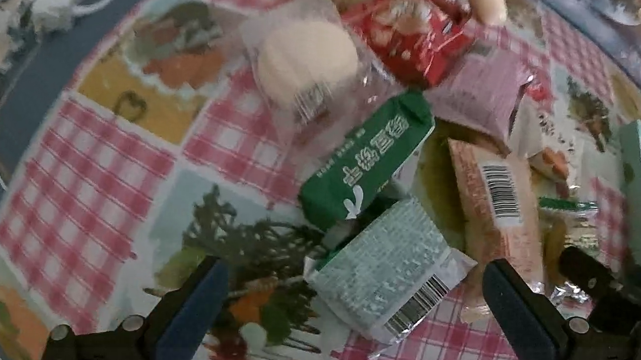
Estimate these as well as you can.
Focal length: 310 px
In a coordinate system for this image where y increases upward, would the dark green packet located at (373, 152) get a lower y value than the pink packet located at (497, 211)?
No.

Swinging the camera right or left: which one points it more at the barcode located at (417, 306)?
Right.

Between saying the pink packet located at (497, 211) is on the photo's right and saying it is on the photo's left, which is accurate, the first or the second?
The first.

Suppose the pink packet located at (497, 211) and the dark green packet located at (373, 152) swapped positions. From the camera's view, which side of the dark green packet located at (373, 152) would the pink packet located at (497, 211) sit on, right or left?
Left.

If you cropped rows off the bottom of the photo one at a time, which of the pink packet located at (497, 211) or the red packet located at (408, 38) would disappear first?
The pink packet.

